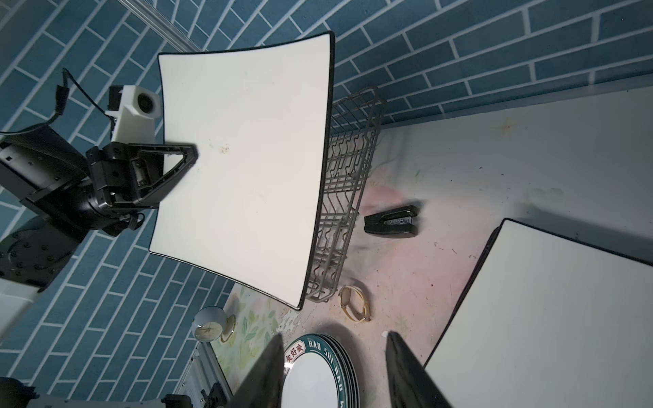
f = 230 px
If I'm looking through this camera, how far away is the held plate at column 244, row 158 (inches)? Answer: 8.7
What's the camera depth reading for pixel column 94, row 264 (inches)? Answer: 22.7
How far off is pixel column 558, row 80 from whoever took this picture (inches)? Answer: 14.0
Please tell me the depth of pixel column 243, row 99 as seen from the camera. Report lengths in inches. Answer: 8.5
Please tell me the depth of the small clock at column 207, row 324 as seen from the camera. Report lengths in inches. Answer: 24.4
how far away is pixel column 484, row 135 from the camera in this shot
Report lengths in inches. Answer: 15.5
